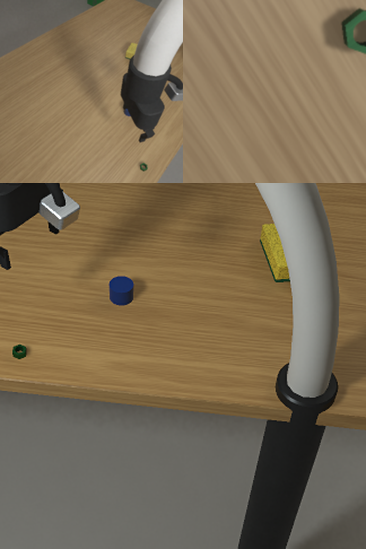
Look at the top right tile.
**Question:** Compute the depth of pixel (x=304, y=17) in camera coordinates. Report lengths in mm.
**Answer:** I'd say 246 millimetres.

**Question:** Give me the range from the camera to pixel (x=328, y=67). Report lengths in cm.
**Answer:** About 25.5 centimetres from the camera.

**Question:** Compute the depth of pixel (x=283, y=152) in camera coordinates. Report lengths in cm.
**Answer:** It's about 26.7 centimetres away.

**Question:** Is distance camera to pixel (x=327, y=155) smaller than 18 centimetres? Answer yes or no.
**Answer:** No

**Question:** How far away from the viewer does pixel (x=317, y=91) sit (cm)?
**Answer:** That's 25.8 centimetres.

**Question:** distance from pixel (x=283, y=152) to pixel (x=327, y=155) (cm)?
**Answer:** 2.4 centimetres

